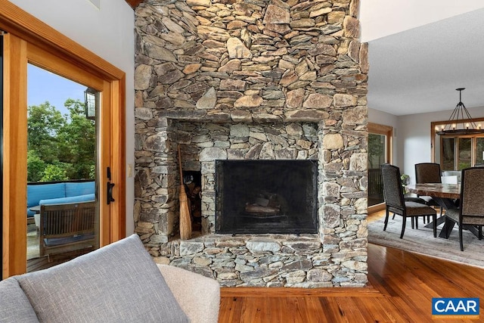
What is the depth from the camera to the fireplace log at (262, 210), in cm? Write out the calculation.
Opposite edges: (244, 208), (280, 212)
True span across the line of sight ≈ 38.6 cm
Apparent span = √((280 - 244)² + (212 - 208)²) = 36 px
Focal length ≈ 260 px
Distance = focal length · true span / apparent span = 260 · 38.6 / 36 = 278.8 cm
